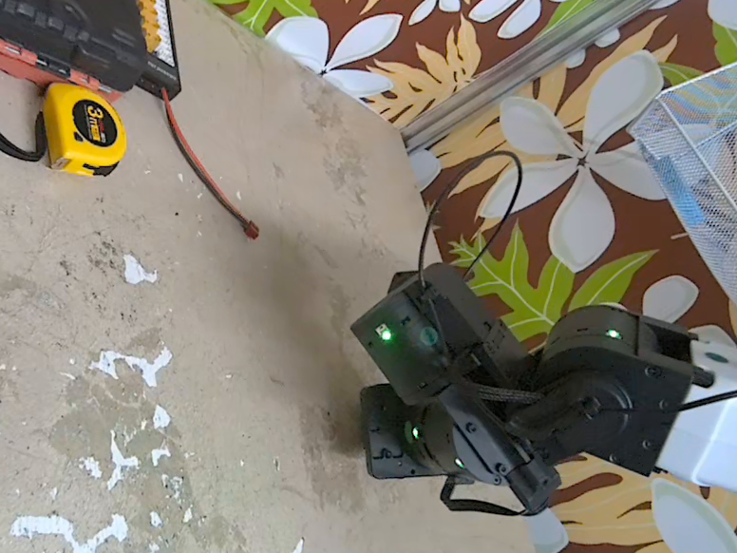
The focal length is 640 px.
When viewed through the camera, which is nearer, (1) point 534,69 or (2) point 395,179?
(2) point 395,179

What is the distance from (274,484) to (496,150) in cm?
66.5

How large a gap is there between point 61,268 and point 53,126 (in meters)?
0.090

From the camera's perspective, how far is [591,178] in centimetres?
92.5

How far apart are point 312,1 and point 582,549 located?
26.93 inches

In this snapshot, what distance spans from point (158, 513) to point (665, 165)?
25.48 inches

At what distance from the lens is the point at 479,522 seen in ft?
2.320

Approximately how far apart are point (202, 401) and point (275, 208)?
0.759 feet

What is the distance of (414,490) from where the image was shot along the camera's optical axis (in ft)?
2.046

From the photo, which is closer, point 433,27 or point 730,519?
point 730,519

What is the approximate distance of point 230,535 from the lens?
40.5cm

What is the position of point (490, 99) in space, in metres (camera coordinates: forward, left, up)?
(0.996, -0.158, 0.235)

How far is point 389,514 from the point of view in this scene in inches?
22.58

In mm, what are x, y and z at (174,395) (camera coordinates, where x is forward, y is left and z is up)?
(409, 130, -75)

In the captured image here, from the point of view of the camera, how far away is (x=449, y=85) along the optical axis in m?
0.990

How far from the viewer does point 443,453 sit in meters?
0.431

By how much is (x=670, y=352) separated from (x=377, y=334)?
0.498ft

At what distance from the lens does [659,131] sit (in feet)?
2.541

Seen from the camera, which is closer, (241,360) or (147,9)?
(241,360)

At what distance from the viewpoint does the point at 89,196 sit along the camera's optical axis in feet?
1.343

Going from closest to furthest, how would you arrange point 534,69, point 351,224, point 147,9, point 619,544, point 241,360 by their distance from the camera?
point 241,360 < point 147,9 < point 351,224 < point 619,544 < point 534,69

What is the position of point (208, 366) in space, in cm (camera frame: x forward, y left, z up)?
(44.7, 11.6, -6.1)

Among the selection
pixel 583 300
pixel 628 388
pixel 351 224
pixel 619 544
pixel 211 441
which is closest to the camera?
pixel 628 388
